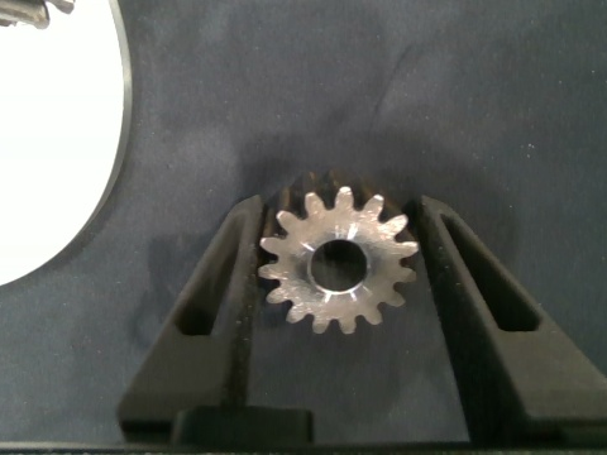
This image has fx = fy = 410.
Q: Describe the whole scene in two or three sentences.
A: A silver metal gear with a round hole through its center sits between two dark gripper fingers. The surface below is dark and speckled. At the upper left is part of a round white object with a bit of metal at the corner.
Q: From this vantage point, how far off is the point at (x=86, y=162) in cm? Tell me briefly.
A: About 11.3 cm.
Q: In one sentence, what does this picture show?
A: It shows a toothed metal gear between the dark fingers of a gripper, above a dark surface with part of a white round object to the left.
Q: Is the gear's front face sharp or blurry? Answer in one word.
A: Sharp
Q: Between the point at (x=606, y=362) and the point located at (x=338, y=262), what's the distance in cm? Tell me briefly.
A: Around 11.3 cm.
